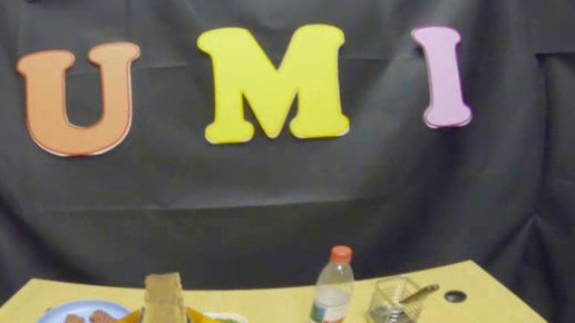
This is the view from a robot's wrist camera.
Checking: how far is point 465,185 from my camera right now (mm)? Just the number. 992
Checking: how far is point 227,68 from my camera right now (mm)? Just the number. 813
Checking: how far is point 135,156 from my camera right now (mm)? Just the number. 789
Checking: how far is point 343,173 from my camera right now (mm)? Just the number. 915
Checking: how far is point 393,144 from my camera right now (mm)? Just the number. 923
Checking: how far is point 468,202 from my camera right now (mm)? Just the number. 1005
